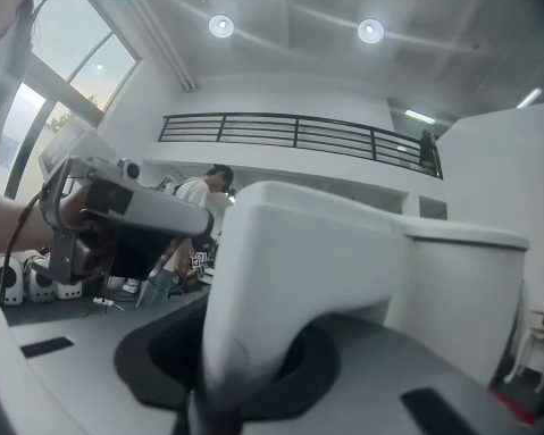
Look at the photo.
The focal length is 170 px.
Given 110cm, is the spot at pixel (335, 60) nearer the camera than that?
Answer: no
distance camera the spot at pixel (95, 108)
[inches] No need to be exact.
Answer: 62in
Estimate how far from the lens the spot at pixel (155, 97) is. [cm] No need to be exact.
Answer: 254cm
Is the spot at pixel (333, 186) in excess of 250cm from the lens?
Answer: yes
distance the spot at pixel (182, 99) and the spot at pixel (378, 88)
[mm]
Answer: 4376mm
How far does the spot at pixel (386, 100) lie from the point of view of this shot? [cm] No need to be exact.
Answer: 291cm
